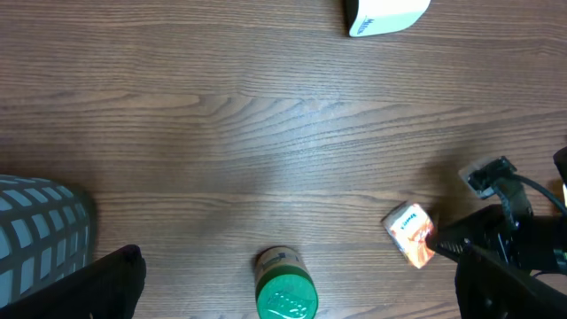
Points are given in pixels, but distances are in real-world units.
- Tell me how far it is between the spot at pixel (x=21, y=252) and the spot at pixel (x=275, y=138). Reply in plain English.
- About 26.2 centimetres.
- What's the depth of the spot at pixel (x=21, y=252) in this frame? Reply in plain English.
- Maybe 20.3 centimetres.
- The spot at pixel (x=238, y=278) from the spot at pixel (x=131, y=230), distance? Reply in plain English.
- It's about 14.8 centimetres.
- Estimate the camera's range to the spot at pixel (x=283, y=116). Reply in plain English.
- The depth is 37.3 centimetres.
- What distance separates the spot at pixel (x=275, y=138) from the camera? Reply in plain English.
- I'd estimate 37.3 centimetres.
